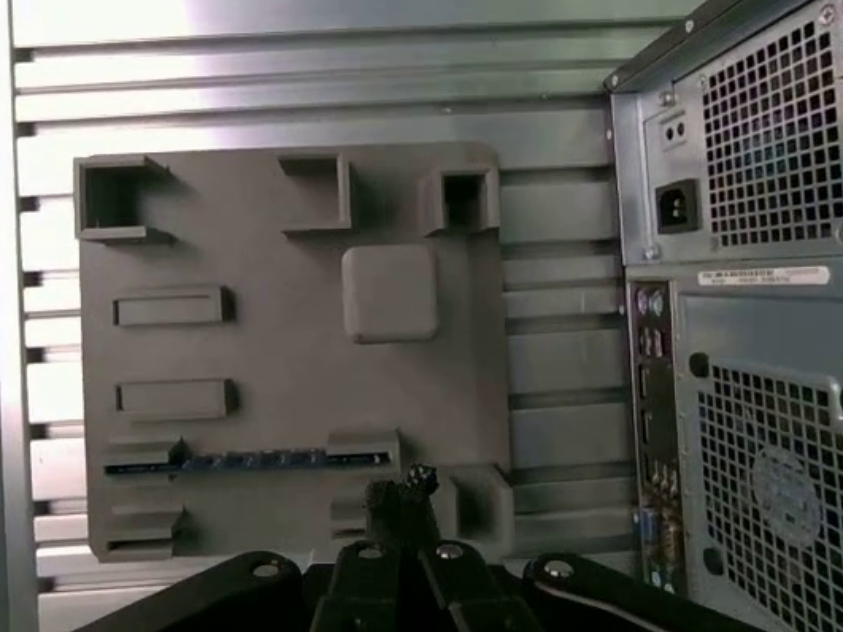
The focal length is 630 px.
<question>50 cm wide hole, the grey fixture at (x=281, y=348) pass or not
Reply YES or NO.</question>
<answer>YES</answer>
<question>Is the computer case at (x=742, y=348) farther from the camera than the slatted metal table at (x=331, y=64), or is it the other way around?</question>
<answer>the slatted metal table</answer>
